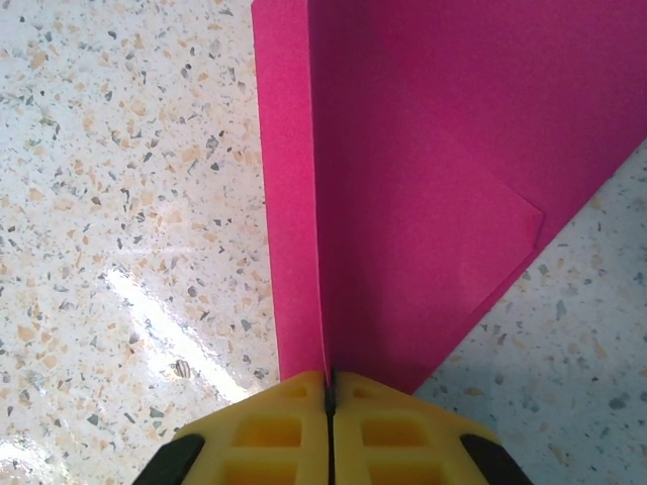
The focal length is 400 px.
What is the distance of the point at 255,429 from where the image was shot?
0.232 feet

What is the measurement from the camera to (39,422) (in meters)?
0.106

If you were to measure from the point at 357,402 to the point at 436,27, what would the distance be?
0.281 feet

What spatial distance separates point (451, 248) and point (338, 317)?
0.101ft

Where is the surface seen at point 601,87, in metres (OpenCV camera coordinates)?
(0.062, -0.036, 0.087)

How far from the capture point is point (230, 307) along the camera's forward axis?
10.0 centimetres

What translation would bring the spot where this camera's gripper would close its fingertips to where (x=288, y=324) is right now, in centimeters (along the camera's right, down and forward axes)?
(-1.0, -1.6, 0.4)

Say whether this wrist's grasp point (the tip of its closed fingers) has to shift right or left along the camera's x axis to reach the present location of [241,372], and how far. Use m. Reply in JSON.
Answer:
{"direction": "left", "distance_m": 0.022}

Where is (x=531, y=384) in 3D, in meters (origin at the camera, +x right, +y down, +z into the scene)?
(0.047, 0.032, 0.090)

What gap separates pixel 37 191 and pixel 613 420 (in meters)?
0.155

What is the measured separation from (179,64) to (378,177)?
6.2cm

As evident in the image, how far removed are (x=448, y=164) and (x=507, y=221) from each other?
0.74 inches

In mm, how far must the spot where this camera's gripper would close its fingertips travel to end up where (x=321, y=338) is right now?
13

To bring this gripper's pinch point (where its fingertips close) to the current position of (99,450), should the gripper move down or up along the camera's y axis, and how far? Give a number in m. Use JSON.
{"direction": "down", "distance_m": 0.019}

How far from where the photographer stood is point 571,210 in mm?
89

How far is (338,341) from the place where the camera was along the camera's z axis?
0.094m

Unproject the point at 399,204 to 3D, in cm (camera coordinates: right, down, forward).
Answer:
(1.7, -1.0, 9.2)

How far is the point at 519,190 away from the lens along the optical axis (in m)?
0.089

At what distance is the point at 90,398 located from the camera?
10.4 centimetres

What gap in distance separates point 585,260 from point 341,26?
80mm

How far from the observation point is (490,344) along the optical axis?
9.1 centimetres

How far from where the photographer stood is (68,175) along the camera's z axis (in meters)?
0.107
